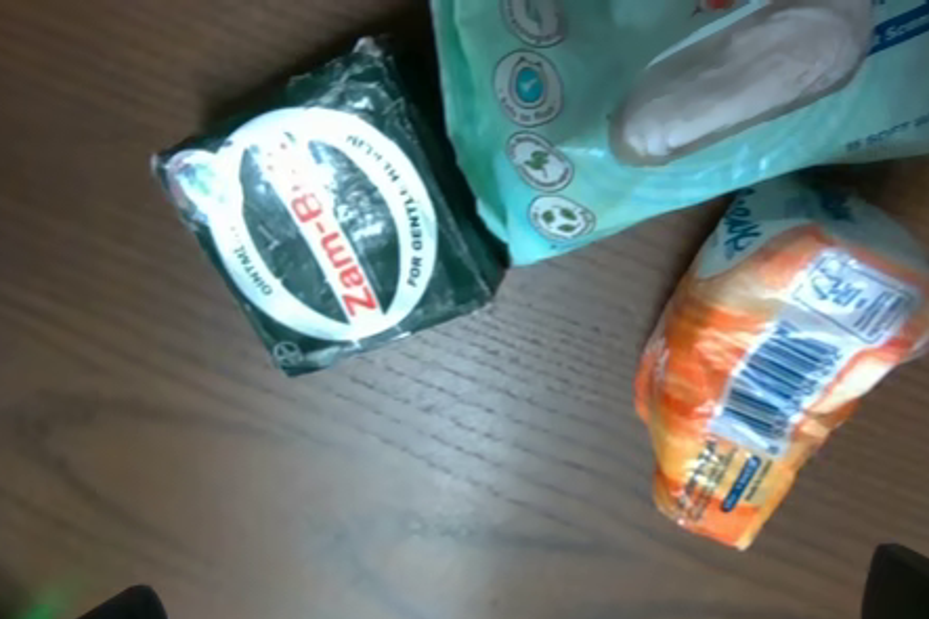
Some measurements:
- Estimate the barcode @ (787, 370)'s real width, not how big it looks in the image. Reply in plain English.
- Something like 14 mm.
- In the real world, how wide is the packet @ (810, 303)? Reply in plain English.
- Close to 42 mm.
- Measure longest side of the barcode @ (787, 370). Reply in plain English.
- It's 24 mm long.
